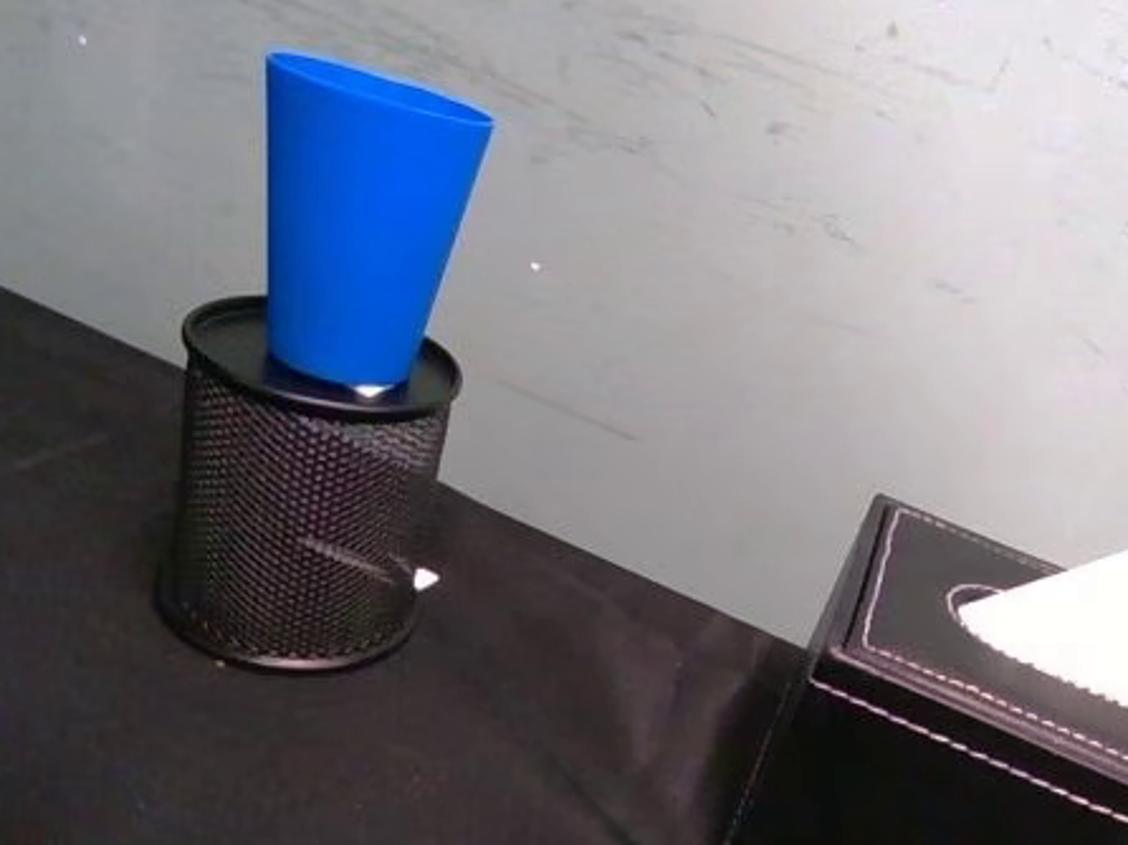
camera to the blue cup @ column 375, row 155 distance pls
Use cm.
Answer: 26.0 cm
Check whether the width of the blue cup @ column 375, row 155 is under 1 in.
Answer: Nope
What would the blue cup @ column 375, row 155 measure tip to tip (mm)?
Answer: 94 mm
